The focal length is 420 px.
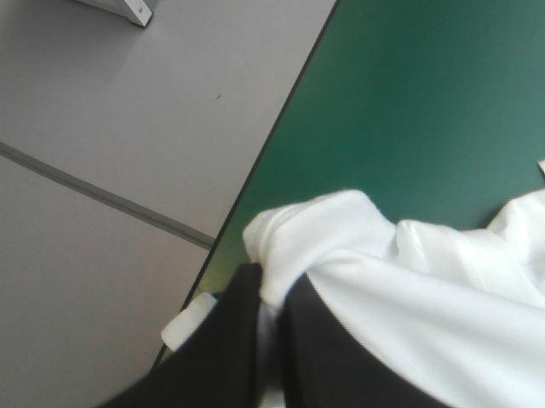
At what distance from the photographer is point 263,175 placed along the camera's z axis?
0.869 feet

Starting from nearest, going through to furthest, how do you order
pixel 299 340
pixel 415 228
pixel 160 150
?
pixel 299 340 → pixel 415 228 → pixel 160 150

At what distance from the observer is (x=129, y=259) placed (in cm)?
28.6

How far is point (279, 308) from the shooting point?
10.2 cm

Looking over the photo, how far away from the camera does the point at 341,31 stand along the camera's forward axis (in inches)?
11.16

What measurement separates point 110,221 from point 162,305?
71 mm

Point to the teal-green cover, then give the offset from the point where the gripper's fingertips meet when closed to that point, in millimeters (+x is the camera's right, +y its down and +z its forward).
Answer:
(409, 110), offset (84, -76, 139)

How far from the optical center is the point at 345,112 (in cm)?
26.6

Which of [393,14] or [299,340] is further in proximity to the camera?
[393,14]

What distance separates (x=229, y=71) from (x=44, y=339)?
0.225 m

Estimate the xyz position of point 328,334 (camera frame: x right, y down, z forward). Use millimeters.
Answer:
(11, 29, 80)

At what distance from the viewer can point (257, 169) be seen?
0.268 m

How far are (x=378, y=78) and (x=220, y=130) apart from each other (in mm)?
114

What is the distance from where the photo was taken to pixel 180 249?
0.924 ft

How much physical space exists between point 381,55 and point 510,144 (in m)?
0.094

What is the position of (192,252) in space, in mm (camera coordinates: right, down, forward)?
(-51, 46, 280)

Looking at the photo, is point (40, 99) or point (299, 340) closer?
point (299, 340)

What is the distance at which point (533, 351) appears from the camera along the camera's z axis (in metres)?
0.193

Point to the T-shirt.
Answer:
(427,305)
